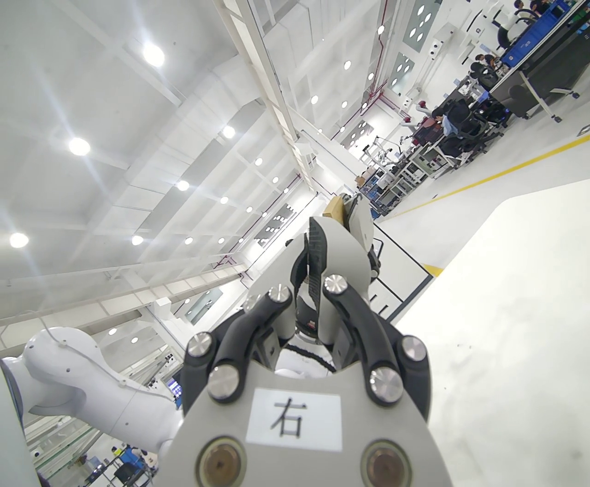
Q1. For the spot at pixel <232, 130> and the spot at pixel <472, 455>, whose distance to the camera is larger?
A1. the spot at pixel <232, 130>

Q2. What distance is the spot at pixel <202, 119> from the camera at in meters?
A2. around 3.52 meters

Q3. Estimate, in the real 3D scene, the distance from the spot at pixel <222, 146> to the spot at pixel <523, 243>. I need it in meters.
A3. around 5.05 meters

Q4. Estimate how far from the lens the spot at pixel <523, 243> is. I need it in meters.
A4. around 0.35 meters

